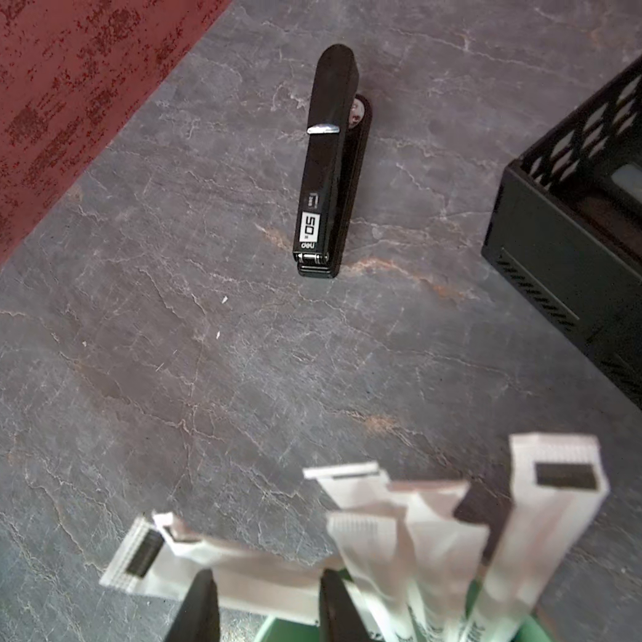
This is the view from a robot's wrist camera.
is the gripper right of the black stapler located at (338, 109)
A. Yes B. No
B. No
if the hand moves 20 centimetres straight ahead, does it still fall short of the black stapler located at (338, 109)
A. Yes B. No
A. Yes
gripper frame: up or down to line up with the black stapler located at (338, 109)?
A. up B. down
A. up
